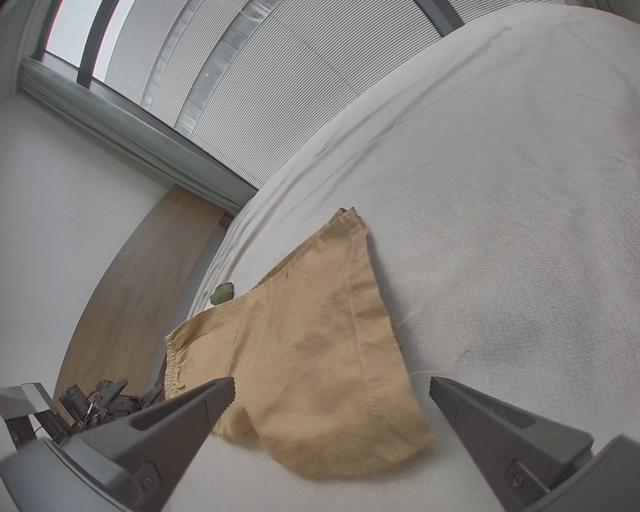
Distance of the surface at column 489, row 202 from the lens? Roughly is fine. I'd say 12 cm.
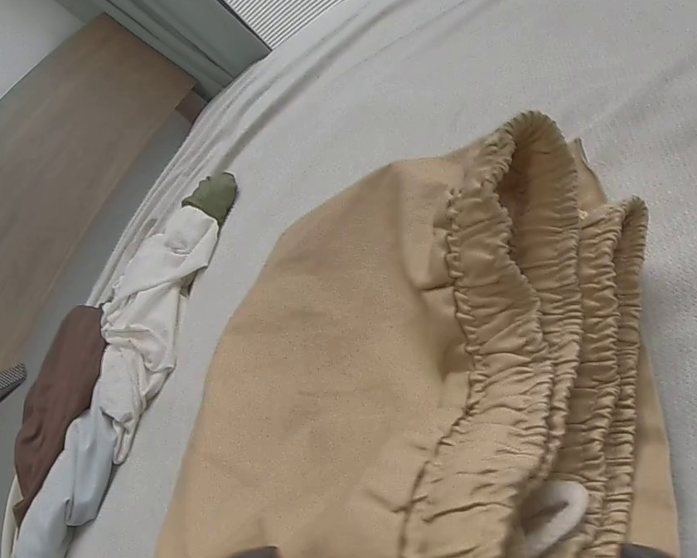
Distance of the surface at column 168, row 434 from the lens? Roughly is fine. I'd say 35 cm.
